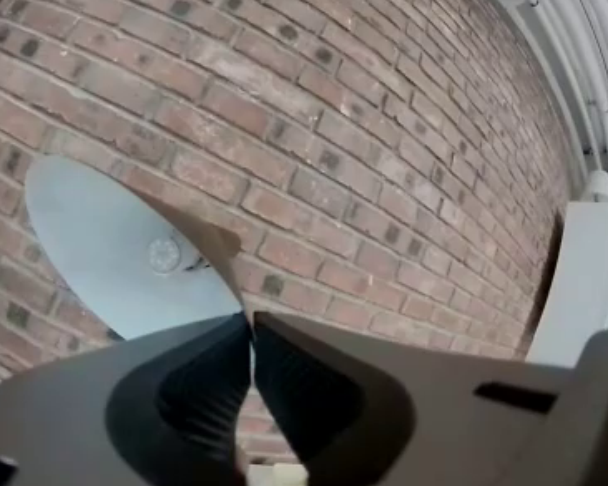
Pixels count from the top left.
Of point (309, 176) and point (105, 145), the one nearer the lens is point (105, 145).
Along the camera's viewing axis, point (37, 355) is 26.2 cm out.
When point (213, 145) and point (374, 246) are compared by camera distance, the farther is point (374, 246).
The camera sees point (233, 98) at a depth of 33.1 cm.
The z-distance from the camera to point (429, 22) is 49.6 cm.
